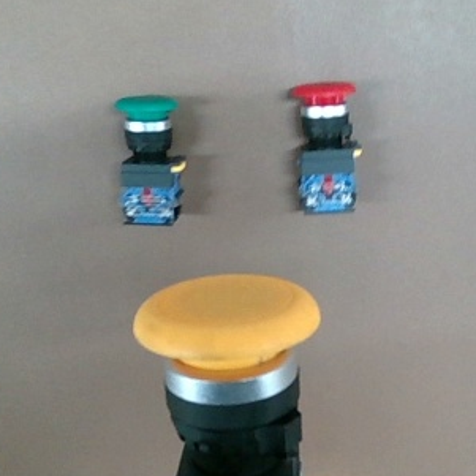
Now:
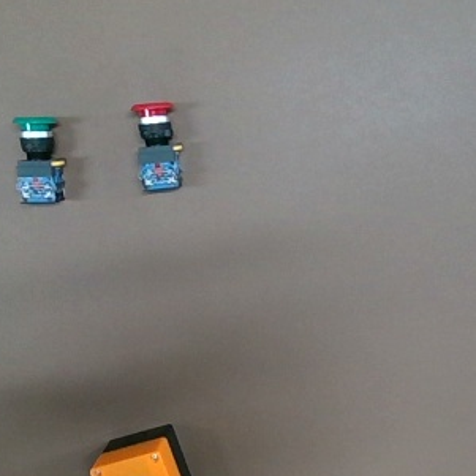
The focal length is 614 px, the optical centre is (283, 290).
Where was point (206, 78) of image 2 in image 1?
[402, 44]
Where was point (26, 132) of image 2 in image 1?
[134, 122]
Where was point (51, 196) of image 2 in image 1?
[168, 216]
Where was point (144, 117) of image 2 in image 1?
[312, 107]
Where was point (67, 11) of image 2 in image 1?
out of view
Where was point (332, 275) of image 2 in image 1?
out of view
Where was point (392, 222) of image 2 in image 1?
out of view
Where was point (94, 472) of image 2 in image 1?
out of view
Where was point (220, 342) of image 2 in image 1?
[383, 406]
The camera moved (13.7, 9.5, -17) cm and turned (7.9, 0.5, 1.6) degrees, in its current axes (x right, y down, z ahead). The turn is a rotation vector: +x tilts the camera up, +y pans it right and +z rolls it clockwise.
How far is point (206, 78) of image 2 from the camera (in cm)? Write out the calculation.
In image 1: (402, 44)
Lens distortion: small
With the camera's turn undone = (402, 44) rotated by (-7.9, -0.5, -1.6) degrees = (386, 135)
Shift in x = 386 − 206 = 180 px
Pixels from centre = 386 − 283 = 103 px
Depth = (focal length × move right − pixels from centre × move ahead) / shift = (614 × 13.7 − 103 × (-17)) / 180 = (8411.8 − (-1751)) / 180 = 10162.8 / 180 = 56.5 cm
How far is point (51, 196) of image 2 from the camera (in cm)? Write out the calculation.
In image 1: (168, 216)
Lens distortion: small
With the camera's turn undone = (168, 216) rotated by (-7.9, -0.5, -1.6) degrees = (162, 304)
Shift in x = 162 − 51 = 111 px
Pixels from centre = 162 − 283 = -121 px
Depth = (focal length × move right − pixels from centre × move ahead) / shift = (614 × 13.7 − (-121) × (-17)) / 111 = (8411.8 − 2057) / 111 = 6354.8 / 111 = 57.3 cm
